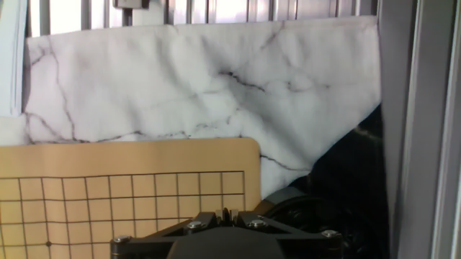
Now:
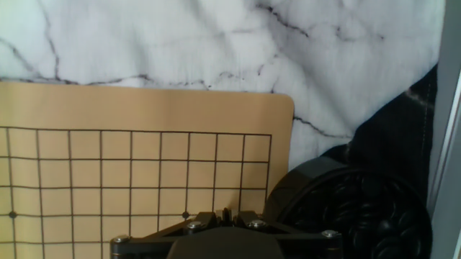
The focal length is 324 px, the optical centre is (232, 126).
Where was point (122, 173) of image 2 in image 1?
[127, 208]
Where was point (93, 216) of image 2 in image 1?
[107, 242]
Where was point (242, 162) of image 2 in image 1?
[222, 194]
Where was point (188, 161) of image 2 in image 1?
[178, 196]
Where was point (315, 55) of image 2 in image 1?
[272, 105]
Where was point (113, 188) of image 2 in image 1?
[121, 220]
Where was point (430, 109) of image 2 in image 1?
[379, 142]
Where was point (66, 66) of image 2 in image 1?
[80, 129]
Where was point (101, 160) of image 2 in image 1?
[110, 199]
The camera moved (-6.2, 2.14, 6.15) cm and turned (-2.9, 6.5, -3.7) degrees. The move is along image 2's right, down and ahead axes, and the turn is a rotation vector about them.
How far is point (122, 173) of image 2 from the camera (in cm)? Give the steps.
In image 1: (127, 208)
Lens distortion: small
Corrected for the turn = (127, 208) rotated by (2.9, -6.5, 3.7) degrees = (81, 186)
Disparity in x = 81 − 122 = -41 px
Pixels from centre = 81 − 232 = -151 px
Depth = (focal length × move right − pixels from centre × move ahead) / disparity = (324 × (-6.2) − (-151) × 6.15) / (-41) = (-2008.8 − (-928.65)) / (-41) = -1080.15 / (-41) = 26.3 cm
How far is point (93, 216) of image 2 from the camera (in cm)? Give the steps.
In image 1: (107, 242)
Lens distortion: small
Corrected for the turn = (107, 242) rotated by (2.9, -6.5, 3.7) degrees = (58, 220)
Disparity in x = 58 − 93 = -35 px
Pixels from centre = 58 − 232 = -174 px
Depth = (focal length × move right − pixels from centre × move ahead) / disparity = (324 × (-6.2) − (-174) × 6.15) / (-35) = (-2008.8 − (-1070.1)) / (-35) = -938.7 / (-35) = 26.8 cm
